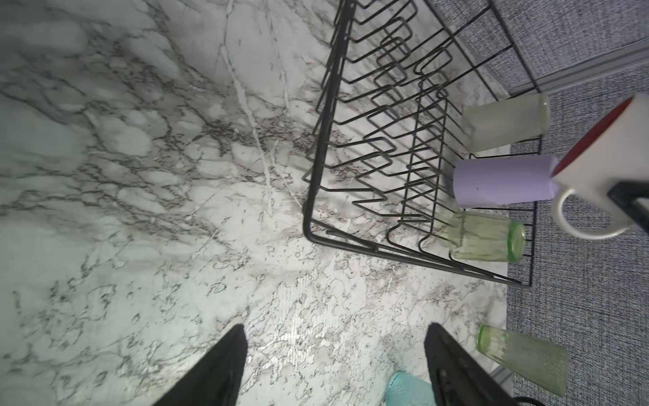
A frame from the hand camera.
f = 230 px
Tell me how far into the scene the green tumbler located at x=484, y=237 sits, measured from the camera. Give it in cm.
~36.1 centimeters
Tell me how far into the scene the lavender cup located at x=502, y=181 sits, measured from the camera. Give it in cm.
~35.6 centimeters
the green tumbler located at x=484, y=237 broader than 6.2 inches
No
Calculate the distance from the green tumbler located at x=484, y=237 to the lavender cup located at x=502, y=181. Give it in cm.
~8.7 centimeters
